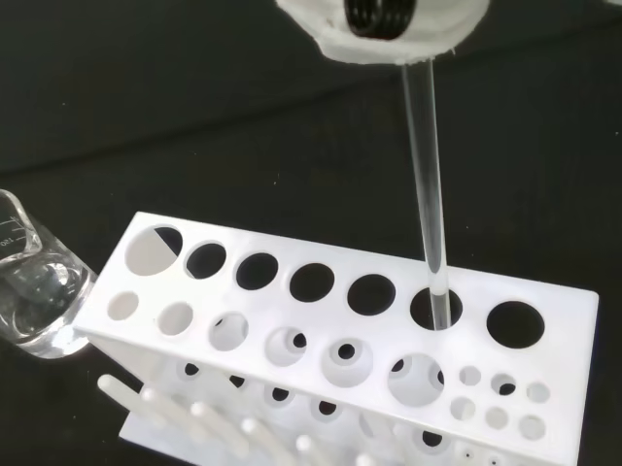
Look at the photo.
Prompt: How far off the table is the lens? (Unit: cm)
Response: 32.2

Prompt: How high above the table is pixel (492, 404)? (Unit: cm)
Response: 9.1

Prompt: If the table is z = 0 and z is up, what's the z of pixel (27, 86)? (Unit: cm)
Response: 0.0

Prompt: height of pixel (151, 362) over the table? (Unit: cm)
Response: 2.3

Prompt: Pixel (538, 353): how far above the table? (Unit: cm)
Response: 9.3

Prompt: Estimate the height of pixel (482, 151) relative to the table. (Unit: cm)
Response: 0.0

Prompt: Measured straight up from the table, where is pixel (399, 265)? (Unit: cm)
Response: 9.2

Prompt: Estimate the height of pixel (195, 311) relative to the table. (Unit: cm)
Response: 9.1

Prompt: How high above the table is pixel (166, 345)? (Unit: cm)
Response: 9.0

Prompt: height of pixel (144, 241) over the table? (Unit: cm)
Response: 8.3

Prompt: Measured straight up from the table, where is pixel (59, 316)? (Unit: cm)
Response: 3.2

